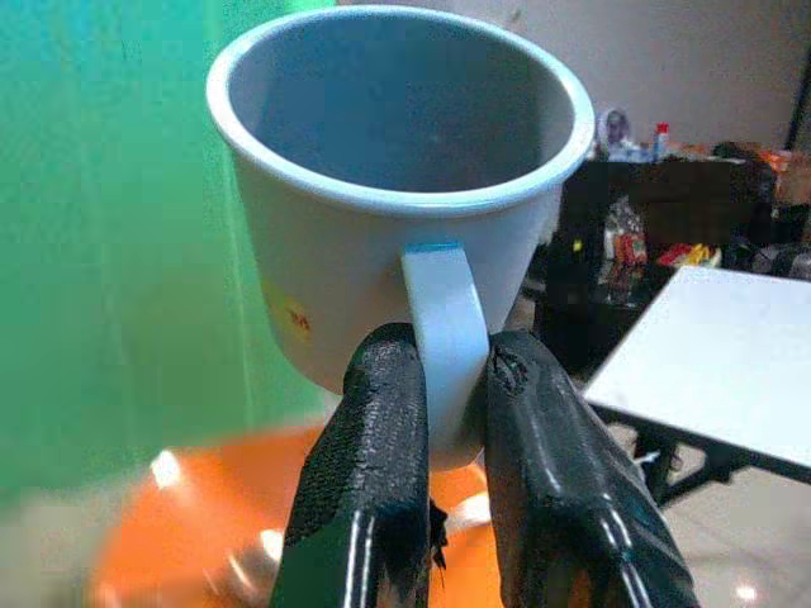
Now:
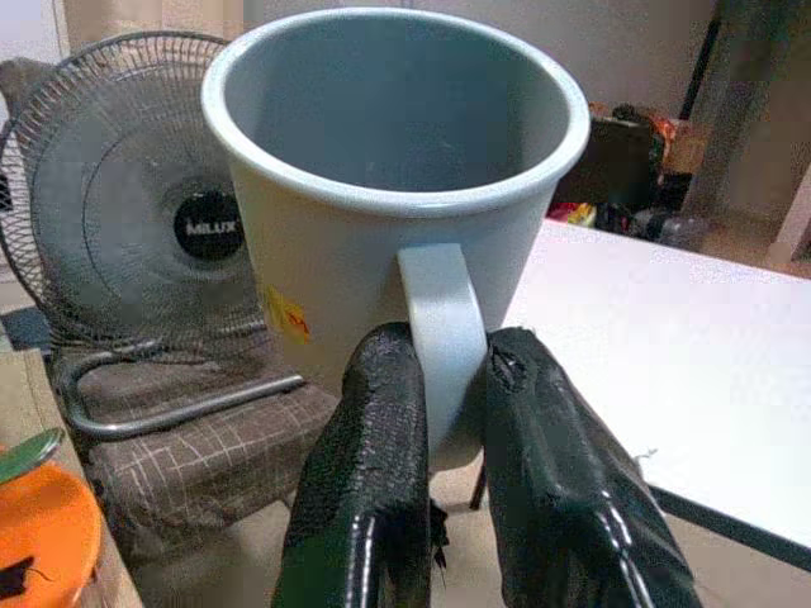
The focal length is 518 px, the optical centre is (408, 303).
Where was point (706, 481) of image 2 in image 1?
out of view
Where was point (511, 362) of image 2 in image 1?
on the gripper
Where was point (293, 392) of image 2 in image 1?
hidden
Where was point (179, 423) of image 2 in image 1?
hidden
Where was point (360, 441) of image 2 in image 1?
on the gripper
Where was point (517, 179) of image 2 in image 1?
on the gripper
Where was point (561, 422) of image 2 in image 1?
on the gripper
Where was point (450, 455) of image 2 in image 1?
on the gripper
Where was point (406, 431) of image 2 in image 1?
on the gripper
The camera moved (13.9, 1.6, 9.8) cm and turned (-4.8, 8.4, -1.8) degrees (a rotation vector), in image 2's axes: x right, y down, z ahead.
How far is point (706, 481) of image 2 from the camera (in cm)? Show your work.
Same point in image 1: out of view, so can't triangulate
Depth by eye ≈ 33.9 cm
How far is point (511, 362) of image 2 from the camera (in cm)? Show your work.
Same point in image 1: it moves with the camera, so can't triangulate
Depth by eye ≈ 8.0 cm
